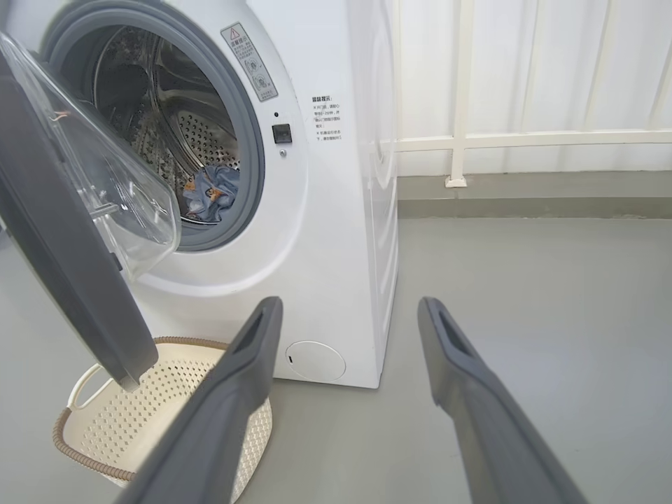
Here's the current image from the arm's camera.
Where along the depth axis is the spot at [264, 165], counting from the camera in centimeters? Leave out the unit.
Answer: 42.3
Estimate the distance from the camera to the spot at [588, 410]. Measure in centimeters. Leave out the unit.
Answer: 49.9
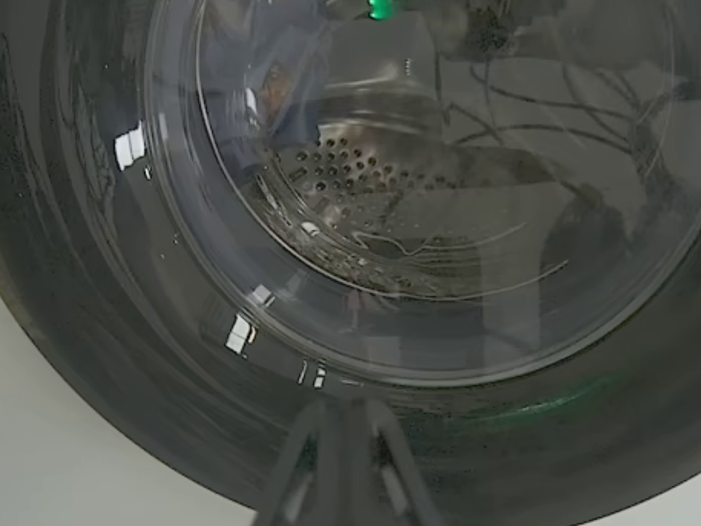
Where along the depth axis is the spot at [161, 22], counting from the camera in centimeters? Leave out the unit.
Answer: 35.1
Estimate the distance from the camera to the spot at [695, 252]. Measure in centimeters. Leave out the unit.
Answer: 34.9
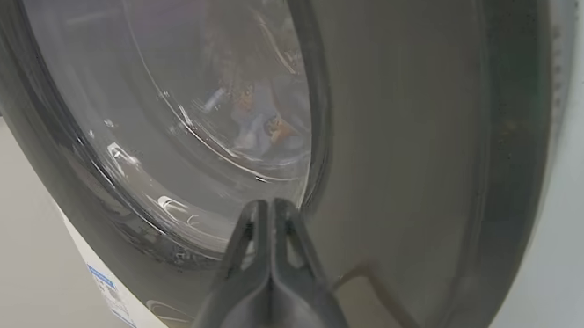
Where along the depth axis is the spot at [54, 287], counting from the camera in centimeters? Leave out the unit.
Answer: 69.7
Estimate the distance from the camera to the spot at [43, 313]. Measure in centimeters. Leave out the unit.
Answer: 65.5
